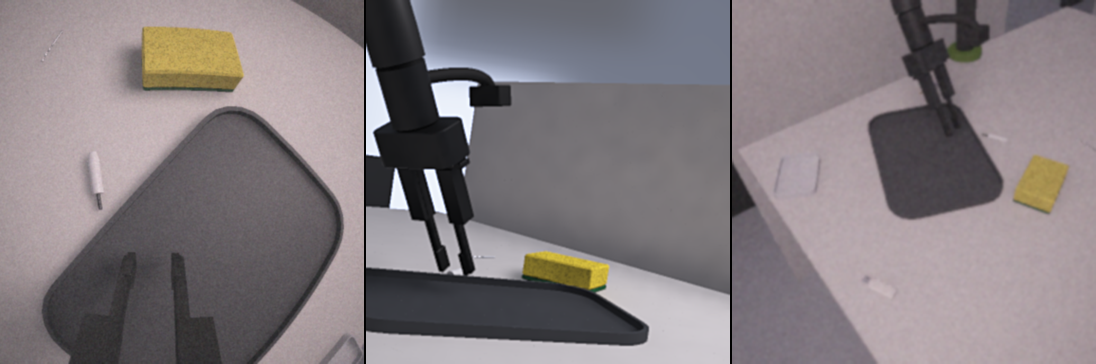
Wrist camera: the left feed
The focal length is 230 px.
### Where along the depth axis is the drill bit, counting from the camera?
roughly 0.212 metres

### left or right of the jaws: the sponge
right

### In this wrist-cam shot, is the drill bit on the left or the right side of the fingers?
left

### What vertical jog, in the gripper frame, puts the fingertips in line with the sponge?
up: 0.152 metres

